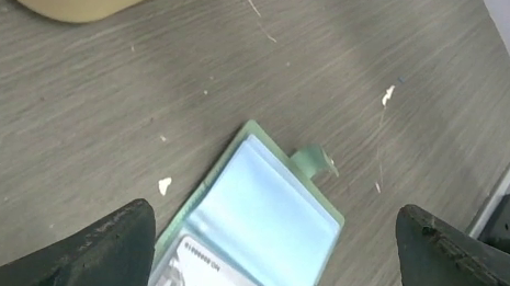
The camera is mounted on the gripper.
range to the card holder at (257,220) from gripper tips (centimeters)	14.4
